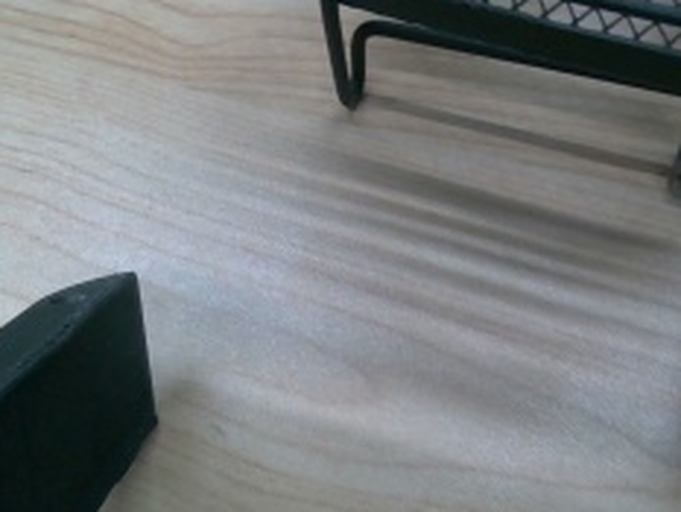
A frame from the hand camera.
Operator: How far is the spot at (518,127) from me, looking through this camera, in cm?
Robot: 11.8 cm
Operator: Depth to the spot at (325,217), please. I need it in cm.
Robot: 11.3 cm
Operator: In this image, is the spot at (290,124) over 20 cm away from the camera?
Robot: no
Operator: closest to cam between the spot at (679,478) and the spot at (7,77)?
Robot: the spot at (679,478)
